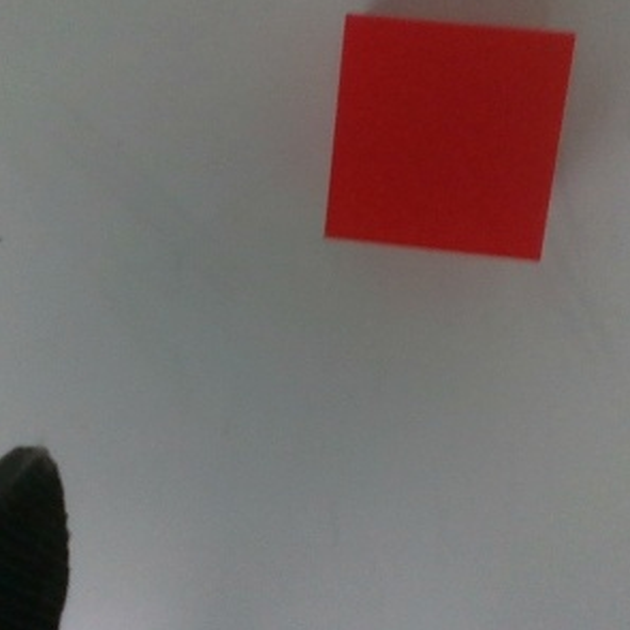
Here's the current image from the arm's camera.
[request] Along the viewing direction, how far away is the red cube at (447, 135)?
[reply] 204 mm
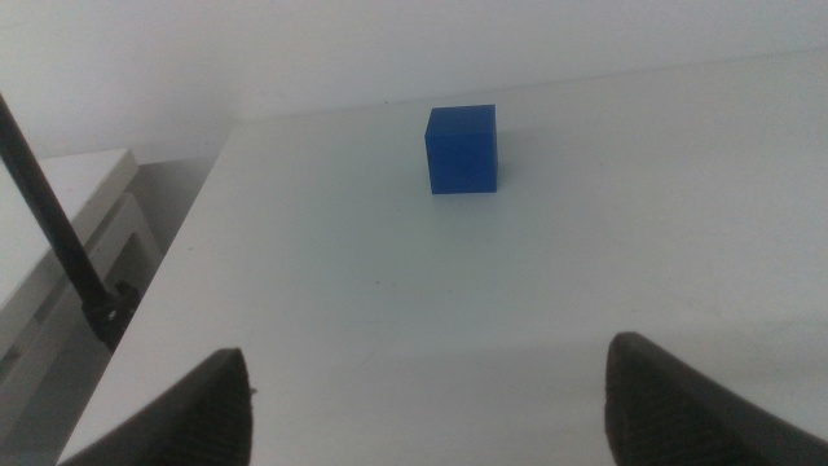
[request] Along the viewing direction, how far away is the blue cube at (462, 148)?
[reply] 409 mm
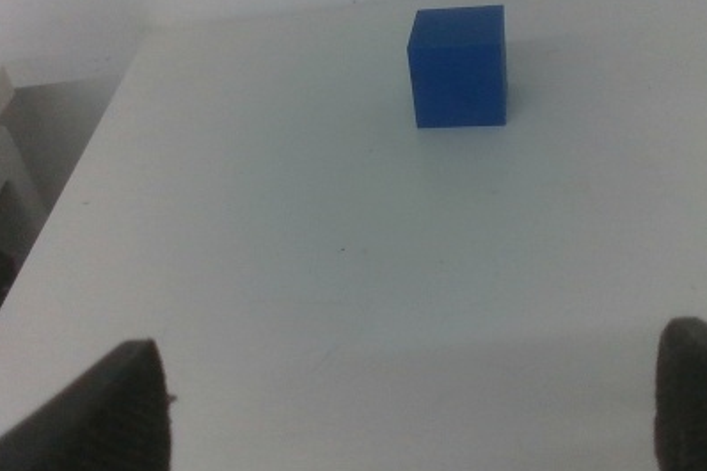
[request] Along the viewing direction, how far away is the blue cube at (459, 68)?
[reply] 409 mm
